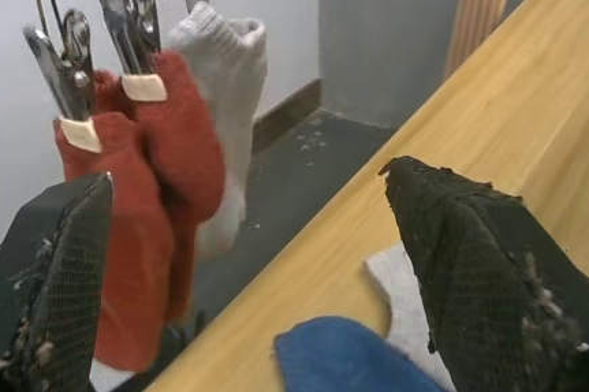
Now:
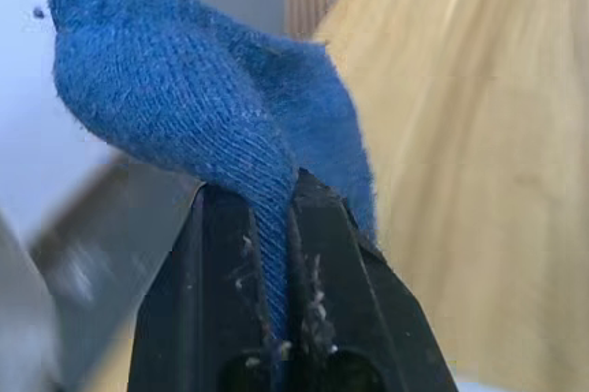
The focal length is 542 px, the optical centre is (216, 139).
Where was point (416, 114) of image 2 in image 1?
[560, 125]
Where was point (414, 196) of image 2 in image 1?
[544, 187]
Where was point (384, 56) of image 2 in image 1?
[542, 74]
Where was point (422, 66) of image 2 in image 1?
[575, 88]
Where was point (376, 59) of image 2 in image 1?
[534, 75]
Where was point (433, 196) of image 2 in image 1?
[560, 190]
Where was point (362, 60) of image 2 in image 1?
[521, 74]
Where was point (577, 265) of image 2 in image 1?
out of view
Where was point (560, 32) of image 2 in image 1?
out of view
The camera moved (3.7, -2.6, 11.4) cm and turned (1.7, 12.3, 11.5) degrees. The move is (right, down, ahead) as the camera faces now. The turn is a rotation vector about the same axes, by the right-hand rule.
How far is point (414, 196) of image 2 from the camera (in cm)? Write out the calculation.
In image 1: (544, 187)
Lens distortion: small
With the camera's turn undone = (544, 187) rotated by (-1.7, -12.3, -11.5) degrees = (406, 149)
Shift in y = 149 − 196 = -47 px
Pixels from centre = 149 − 139 = 10 px
Depth = (focal length × move down − pixels from centre × move ahead) ÷ shift = (542 × (-2.6) − 10 × 11.4) ÷ (-47) = (-1409.2 − 114) ÷ (-47) = -1523.2 ÷ (-47) = 32.4 cm
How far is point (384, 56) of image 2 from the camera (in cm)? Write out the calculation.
In image 1: (542, 74)
Lens distortion: small
With the camera's turn undone = (542, 74) rotated by (-1.7, -12.3, -11.5) degrees = (384, 49)
Shift in y = 49 − 56 = -7 px, too small to triangulate
Estimated depth ≈ 40.9 cm
